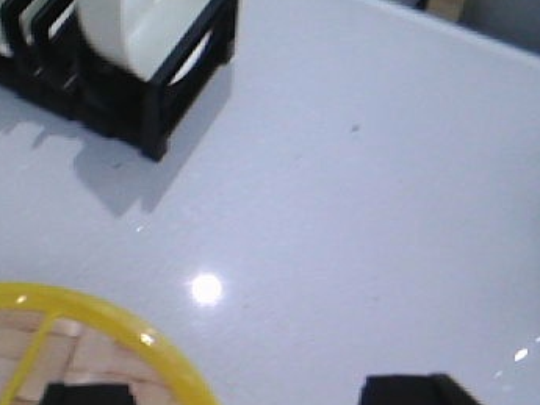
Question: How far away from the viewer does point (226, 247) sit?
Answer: 519 mm.

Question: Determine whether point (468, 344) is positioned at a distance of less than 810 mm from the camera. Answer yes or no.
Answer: Yes.

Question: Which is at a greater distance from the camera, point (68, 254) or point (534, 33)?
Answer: Point (534, 33).

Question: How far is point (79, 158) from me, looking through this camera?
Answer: 544 mm.

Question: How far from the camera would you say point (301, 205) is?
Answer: 545 mm.

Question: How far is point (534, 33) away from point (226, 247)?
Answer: 363 mm.

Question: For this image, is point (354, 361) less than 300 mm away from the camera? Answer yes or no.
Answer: No.

